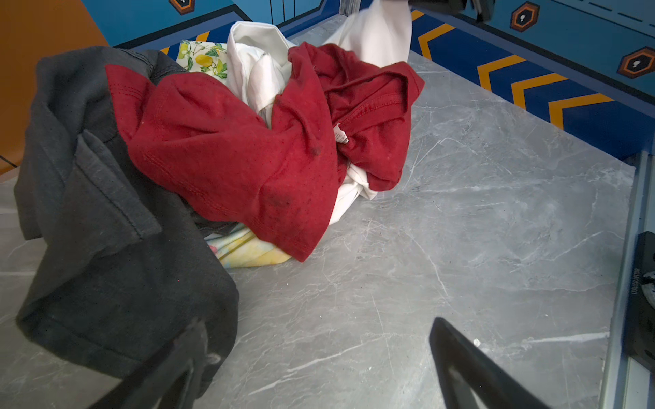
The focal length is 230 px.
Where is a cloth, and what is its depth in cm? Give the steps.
Position in the image: (276, 176)
Edge pixels: (141, 170), (408, 140)
Size in the image = √((408 − 141)² + (170 − 140)²) = 269 px
True size ≈ 26.4 cm
Depth = focal length × true size ÷ size in the image = 230 × 26.4 ÷ 269 = 22.6 cm
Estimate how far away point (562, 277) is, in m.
0.305
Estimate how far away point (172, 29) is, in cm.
39.8
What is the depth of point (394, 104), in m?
0.246
